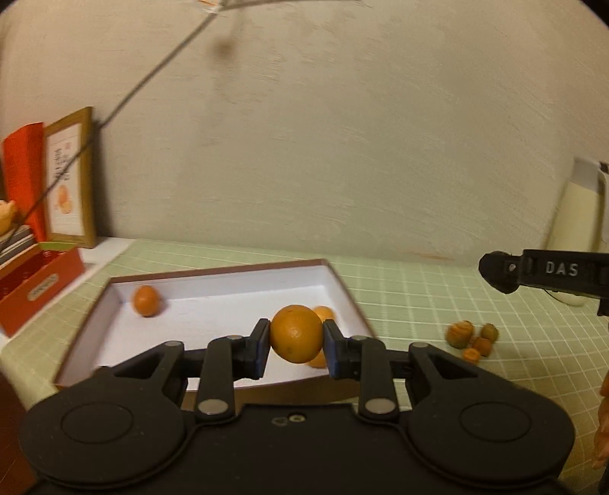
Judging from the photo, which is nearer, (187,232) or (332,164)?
(332,164)

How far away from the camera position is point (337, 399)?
0.797 ft

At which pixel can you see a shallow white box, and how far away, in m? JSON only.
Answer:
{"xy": [228, 274], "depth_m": 0.394}

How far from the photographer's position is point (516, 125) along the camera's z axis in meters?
0.368

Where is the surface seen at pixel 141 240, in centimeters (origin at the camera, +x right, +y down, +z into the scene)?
(-36.1, -3.9, 57.8)

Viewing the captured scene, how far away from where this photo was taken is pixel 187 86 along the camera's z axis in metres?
0.453

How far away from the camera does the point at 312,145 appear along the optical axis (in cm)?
47.2

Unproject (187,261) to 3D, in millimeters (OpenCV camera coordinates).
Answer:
(-207, 6, 495)

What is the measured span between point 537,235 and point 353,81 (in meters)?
0.483

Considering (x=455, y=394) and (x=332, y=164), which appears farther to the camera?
(x=332, y=164)

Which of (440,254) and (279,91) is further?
(440,254)

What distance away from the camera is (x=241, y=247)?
1.798ft

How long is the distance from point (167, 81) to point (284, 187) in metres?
0.339

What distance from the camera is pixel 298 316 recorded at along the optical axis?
133 millimetres

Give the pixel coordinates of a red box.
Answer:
(38, 289)

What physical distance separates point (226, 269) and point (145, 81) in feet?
1.498

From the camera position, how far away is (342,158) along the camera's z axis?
472 millimetres

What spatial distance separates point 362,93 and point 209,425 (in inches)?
19.56

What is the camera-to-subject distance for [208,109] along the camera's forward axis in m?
0.470
